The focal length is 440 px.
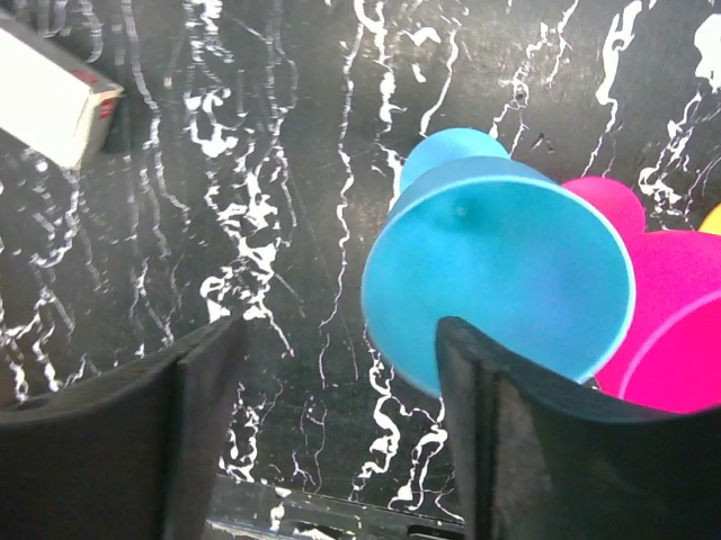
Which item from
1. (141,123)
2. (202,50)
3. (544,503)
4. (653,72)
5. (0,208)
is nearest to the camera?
(544,503)

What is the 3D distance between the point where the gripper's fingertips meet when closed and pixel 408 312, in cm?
3.6

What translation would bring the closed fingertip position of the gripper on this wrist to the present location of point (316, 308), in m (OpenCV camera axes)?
(-0.026, 0.010, 0.189)

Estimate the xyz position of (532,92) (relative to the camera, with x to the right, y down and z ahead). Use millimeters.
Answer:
(101, -108, 261)

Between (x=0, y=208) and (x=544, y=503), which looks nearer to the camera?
(x=544, y=503)

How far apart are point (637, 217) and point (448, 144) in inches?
5.11

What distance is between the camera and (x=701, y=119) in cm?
25.6

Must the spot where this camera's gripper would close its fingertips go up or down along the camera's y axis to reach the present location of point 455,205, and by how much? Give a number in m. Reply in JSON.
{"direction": "up", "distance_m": 0.052}

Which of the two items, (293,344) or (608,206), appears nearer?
(608,206)

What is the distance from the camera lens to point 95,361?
387 mm

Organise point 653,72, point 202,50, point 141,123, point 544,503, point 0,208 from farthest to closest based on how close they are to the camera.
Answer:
point 0,208, point 141,123, point 202,50, point 653,72, point 544,503

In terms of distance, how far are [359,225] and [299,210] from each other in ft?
0.143

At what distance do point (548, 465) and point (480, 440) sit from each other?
3.4 centimetres

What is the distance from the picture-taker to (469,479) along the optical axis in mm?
106

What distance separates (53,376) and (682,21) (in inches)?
21.10

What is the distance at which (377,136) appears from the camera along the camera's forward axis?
0.282m

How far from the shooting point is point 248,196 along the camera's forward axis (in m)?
0.309

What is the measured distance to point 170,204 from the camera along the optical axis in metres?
0.318

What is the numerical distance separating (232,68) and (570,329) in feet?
0.806

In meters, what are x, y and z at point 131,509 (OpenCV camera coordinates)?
(-0.039, 0.039, 0.074)

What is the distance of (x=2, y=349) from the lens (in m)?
0.395

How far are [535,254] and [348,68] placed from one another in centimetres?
16.5

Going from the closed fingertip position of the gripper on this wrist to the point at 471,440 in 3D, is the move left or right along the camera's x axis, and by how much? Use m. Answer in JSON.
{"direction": "right", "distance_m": 0.034}

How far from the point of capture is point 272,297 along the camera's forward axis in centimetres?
33.9

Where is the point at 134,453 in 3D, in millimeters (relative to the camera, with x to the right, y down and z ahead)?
(-38, 30, 73)

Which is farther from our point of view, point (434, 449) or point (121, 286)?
point (434, 449)

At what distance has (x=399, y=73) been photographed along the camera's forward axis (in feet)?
0.872
